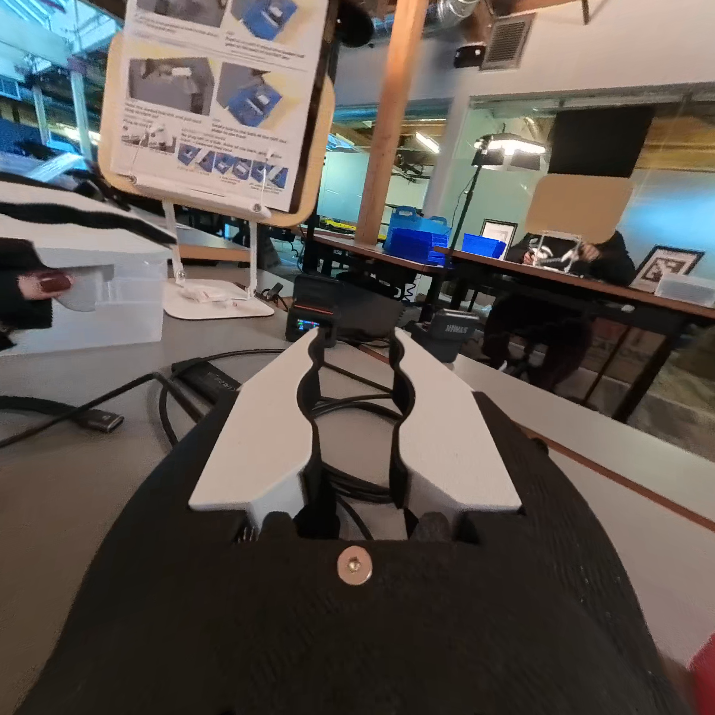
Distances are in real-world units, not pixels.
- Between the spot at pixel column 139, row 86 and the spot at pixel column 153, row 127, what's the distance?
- 5.9 centimeters.
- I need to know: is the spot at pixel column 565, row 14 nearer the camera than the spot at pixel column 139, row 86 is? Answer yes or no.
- No.
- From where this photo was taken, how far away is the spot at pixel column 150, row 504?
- 6.4 centimeters.
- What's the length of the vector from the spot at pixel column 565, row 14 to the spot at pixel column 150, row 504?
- 453.0 centimeters.
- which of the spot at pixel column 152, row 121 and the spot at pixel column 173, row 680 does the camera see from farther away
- The spot at pixel column 152, row 121.
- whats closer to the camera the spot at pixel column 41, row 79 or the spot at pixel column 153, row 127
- The spot at pixel column 153, row 127.
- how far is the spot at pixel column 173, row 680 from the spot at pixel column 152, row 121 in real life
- 63.8 centimeters.
